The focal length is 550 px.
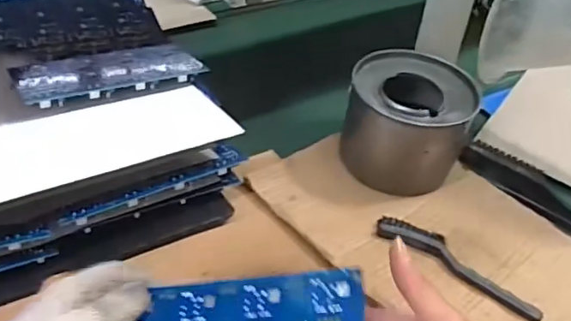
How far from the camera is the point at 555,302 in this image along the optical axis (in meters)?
0.535

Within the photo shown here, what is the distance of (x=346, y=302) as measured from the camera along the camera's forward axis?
36.7 cm

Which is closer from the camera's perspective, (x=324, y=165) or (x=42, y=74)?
(x=42, y=74)

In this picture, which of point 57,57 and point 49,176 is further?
point 57,57

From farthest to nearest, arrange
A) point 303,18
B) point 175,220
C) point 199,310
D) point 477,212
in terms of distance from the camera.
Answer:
1. point 303,18
2. point 477,212
3. point 175,220
4. point 199,310

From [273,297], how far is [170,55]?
364mm

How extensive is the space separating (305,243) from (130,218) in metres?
0.180

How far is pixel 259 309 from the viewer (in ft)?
1.251

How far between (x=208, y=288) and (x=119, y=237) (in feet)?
0.572

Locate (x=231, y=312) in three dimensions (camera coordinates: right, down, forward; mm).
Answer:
(-38, 108, 385)

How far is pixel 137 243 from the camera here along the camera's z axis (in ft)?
1.788

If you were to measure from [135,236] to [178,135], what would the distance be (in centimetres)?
11.1

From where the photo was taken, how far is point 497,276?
1.847ft

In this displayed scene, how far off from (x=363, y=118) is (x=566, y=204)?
0.849ft

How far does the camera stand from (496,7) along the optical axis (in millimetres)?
615

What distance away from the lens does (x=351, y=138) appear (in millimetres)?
631

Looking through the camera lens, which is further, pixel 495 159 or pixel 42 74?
pixel 495 159

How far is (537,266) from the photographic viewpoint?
56.8cm

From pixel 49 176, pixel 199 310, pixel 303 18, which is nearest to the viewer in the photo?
pixel 199 310

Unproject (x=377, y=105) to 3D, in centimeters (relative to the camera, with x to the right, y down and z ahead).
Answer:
(9.8, -5.9, 59.0)

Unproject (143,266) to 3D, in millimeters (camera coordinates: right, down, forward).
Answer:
(-135, 101, 515)

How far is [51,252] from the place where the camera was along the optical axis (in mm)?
507

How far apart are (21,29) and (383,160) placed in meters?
0.459
